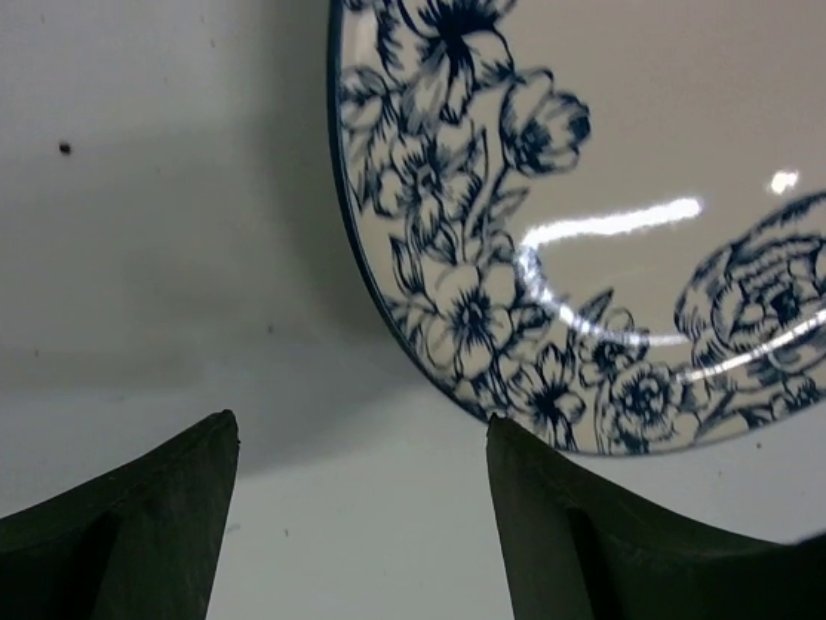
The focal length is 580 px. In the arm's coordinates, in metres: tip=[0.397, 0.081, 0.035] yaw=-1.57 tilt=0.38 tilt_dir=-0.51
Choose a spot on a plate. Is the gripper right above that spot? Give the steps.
Plate: at (598, 193)
Going straight down, the gripper lands at: (347, 377)
Offset right in the picture ≈ 0.065 m
Offset up in the picture ≈ 0.053 m
Picture right, in the arm's axes = (cos(yaw), sin(yaw)) = (cos(-1.57), sin(-1.57)) = (0.001, -1.000)
Picture up, in the arm's axes = (-sin(yaw), cos(yaw)) = (1.000, 0.001)
Move = offset right · picture right + offset up · picture up = 0.065 · (0.001, -1.000) + 0.053 · (1.000, 0.001) = (0.053, -0.065) m
New position = tip + move = (0.397, 0.081) + (0.053, -0.065) = (0.450, 0.016) m
Distance to move = √(0.053² + (-0.065)²) = 0.084 m
Lined up (within 0.02 m)? 0.084 ≥ 0.02, so no
